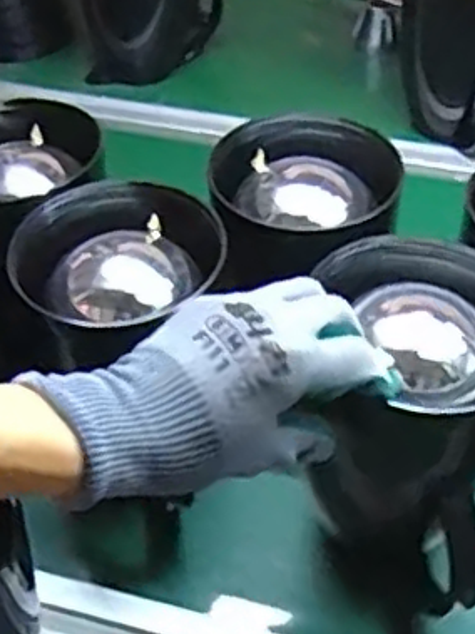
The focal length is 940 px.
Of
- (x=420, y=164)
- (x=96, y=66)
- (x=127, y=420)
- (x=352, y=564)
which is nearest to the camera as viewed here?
(x=127, y=420)

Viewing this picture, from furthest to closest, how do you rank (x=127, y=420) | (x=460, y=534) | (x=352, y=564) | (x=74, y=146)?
(x=74, y=146), (x=352, y=564), (x=460, y=534), (x=127, y=420)

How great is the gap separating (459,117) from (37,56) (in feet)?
1.600

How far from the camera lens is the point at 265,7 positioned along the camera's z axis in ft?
3.831

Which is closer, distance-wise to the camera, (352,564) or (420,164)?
(352,564)

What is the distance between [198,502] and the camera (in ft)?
2.077

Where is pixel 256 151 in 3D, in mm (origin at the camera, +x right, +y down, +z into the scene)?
(13, -117, 652)

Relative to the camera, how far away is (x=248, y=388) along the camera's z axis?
1.353 ft

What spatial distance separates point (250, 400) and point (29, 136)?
358 millimetres

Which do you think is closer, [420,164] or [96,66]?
[420,164]

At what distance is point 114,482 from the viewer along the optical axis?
16.01 inches

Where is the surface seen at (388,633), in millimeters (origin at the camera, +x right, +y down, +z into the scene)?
(95, 197, 614)

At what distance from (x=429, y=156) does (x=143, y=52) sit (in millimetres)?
356

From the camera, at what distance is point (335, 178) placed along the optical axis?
64.5cm

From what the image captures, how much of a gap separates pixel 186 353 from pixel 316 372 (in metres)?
0.059

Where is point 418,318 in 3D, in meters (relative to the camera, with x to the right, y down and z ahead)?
(0.104, 0.000, 0.542)

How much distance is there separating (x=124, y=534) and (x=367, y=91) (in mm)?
691

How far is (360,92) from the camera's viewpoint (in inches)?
45.86

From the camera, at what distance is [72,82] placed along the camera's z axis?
1081 millimetres

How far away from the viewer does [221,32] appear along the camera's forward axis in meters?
1.097

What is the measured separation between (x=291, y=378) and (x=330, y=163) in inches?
10.52

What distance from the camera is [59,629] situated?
567 mm
